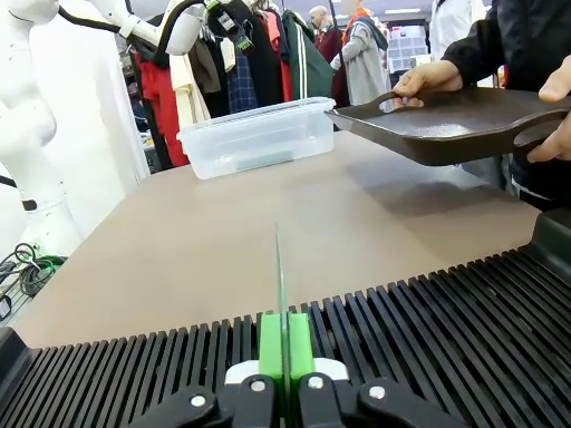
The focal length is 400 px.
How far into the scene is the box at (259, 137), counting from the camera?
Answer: Around 772 millimeters.
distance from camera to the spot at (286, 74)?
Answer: Around 1871 millimeters.
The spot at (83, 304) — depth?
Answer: Around 382 millimeters.
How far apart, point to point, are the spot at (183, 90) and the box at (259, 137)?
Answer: Around 1300 millimeters.
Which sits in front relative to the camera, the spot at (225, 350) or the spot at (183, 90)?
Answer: The spot at (225, 350).
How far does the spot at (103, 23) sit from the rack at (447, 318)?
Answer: Around 970 millimeters.
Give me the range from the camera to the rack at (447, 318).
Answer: Around 229 millimeters.
